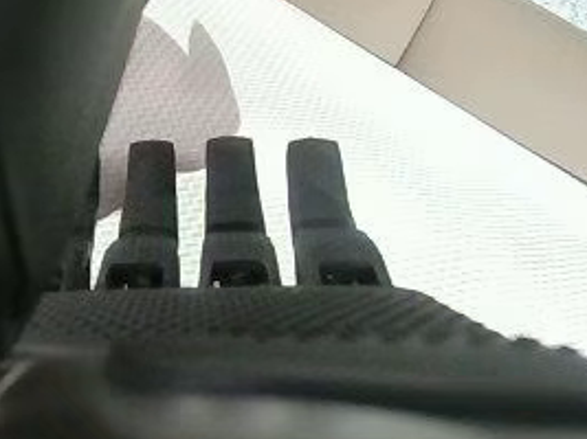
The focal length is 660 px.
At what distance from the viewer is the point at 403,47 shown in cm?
38.3

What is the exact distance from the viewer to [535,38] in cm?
39.4

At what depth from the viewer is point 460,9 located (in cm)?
39.0

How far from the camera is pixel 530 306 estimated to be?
319 millimetres

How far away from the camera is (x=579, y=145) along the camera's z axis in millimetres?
397
